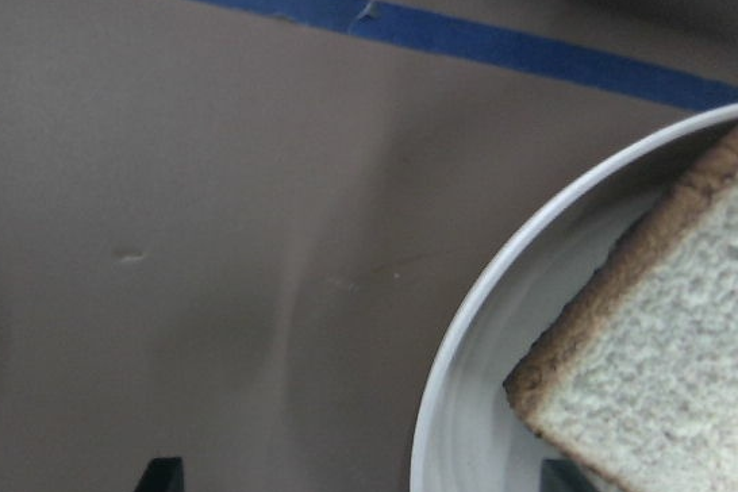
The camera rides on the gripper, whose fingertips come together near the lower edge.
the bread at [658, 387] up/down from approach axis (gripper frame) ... 2.2 centimetres up
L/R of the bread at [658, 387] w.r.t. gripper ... Right
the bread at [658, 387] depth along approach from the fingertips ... 0.6 centimetres
